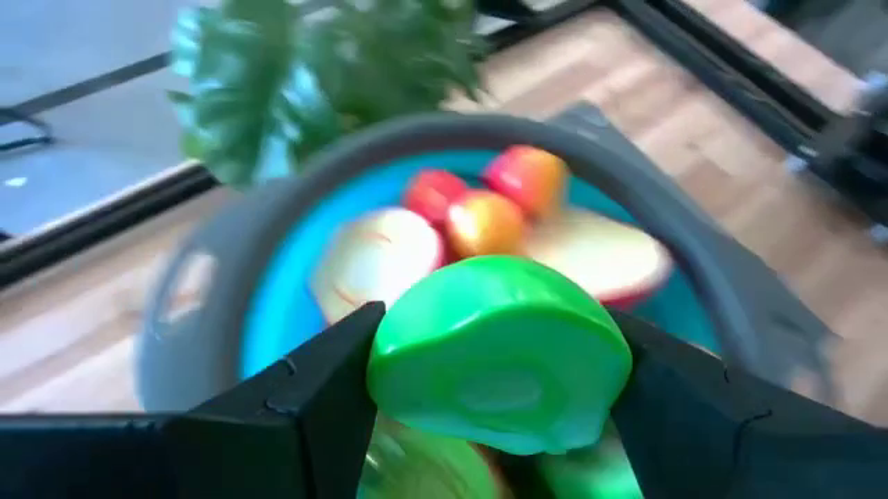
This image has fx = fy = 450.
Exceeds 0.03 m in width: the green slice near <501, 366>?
Yes
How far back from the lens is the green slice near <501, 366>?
0.080 m
